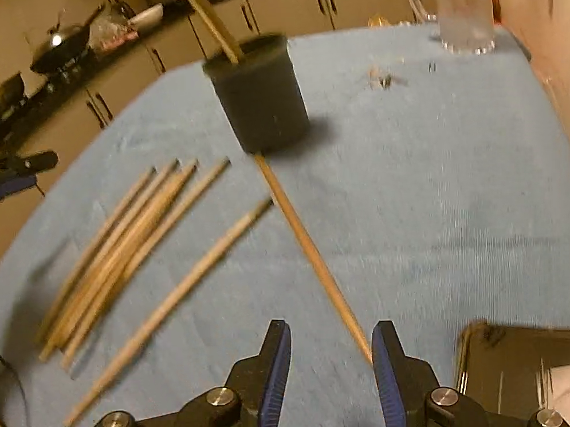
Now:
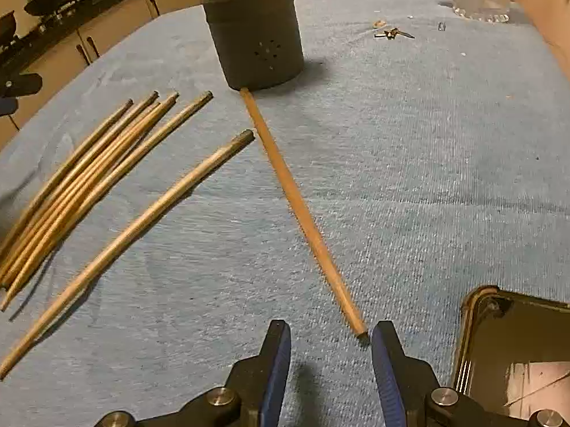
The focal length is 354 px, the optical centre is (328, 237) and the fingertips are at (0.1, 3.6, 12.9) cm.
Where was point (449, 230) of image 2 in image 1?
[446, 274]
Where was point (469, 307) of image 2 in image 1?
[463, 341]
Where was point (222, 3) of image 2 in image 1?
[229, 77]
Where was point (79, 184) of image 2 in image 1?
[118, 251]
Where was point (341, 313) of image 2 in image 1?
[361, 356]
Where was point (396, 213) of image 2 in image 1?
[401, 263]
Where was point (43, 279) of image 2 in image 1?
[99, 340]
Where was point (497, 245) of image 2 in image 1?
[488, 282]
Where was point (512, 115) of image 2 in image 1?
[500, 153]
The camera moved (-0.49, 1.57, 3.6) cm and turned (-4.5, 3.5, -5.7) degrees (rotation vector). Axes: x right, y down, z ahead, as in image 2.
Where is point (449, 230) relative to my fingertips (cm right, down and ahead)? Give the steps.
Match in image 1: (446, 274)
Lens distortion: small
With the camera's turn undone = (446, 274) rotated by (4.5, -3.5, 5.7) degrees = (419, 256)
Shift in x = 419 - 449 = -30 px
Pixels from centre = 419 - 328 = 91 px
Depth = (focal length · move right - pixels from centre · move ahead) / shift = (354 · (-0.49) - 91 · 3.6) / (-30) = (-173.46 - 327.6) / (-30) = -501.06 / (-30) = 16.7 cm
Right of the camera ≈ 6.0 cm
Down from the camera ≈ -0.3 cm
From the fingertips = (right, down, depth) - fingertips = (6.0, -0.3, 16.7) - (0.1, 3.6, 12.9) = (5.9, -3.9, 3.8) cm
If I closed now, would that point be between the fingertips? no
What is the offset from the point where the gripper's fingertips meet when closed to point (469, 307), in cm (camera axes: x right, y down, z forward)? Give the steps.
Match in image 1: (463, 341)
Lens distortion: significant, but it mostly cancels in the depth
With the camera's turn undone = (463, 341) rotated by (4.5, -3.5, 5.7) degrees = (427, 321)
Shift in x = 427 - 469 = -42 px
Pixels from centre = 427 - 328 = 99 px
Depth = (focal length · move right - pixels from centre · move ahead) / shift = (354 · (-0.49) - 99 · 3.6) / (-42) = (-173.46 - 356.4) / (-42) = -529.86 / (-42) = 12.6 cm
Right of the camera ≈ 5.4 cm
Down from the camera ≈ 2.7 cm
From the fingertips = (right, down, depth) - fingertips = (5.4, 2.7, 12.6) - (0.1, 3.6, 12.9) = (5.3, -0.9, -0.3) cm
If I closed now, would that point be between the fingertips? no
